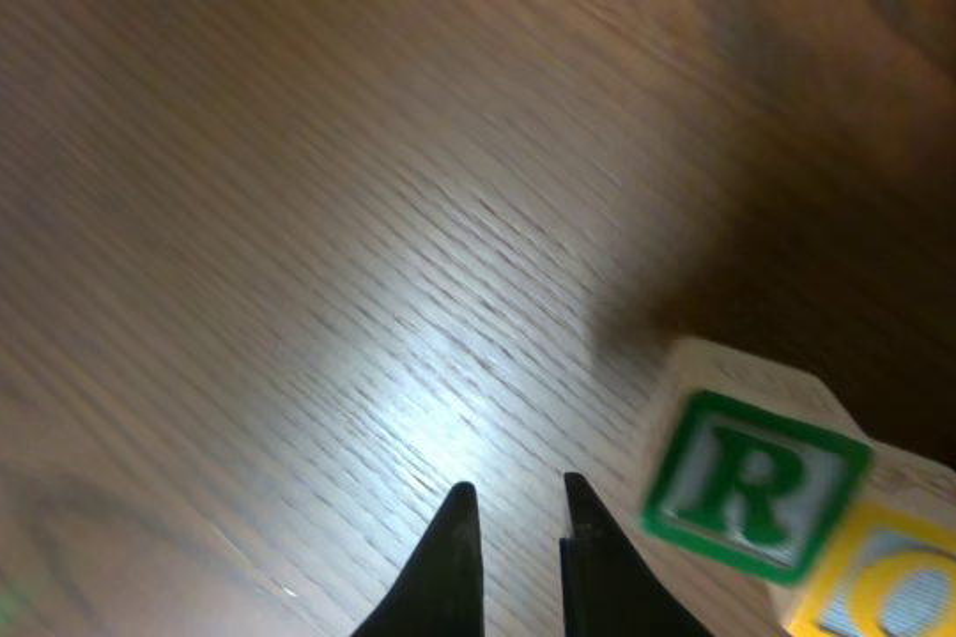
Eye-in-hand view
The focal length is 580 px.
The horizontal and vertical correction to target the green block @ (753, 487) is 3.8 centimeters to the right and 1.1 centimeters up.
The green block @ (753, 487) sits 8.7 centimeters from the camera.
